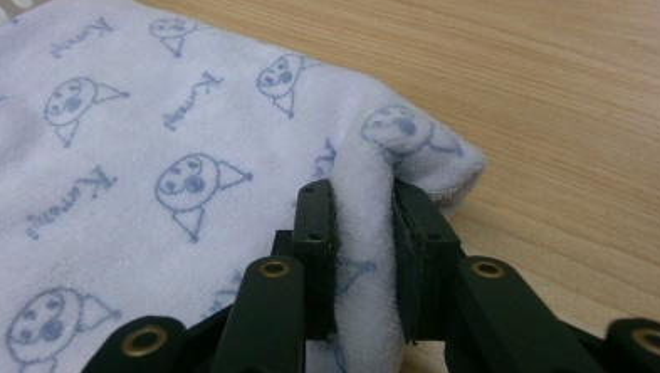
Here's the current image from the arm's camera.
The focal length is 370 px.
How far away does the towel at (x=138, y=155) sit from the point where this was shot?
~11.5 cm
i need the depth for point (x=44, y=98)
~13.3 cm
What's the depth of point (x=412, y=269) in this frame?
~7.4 cm
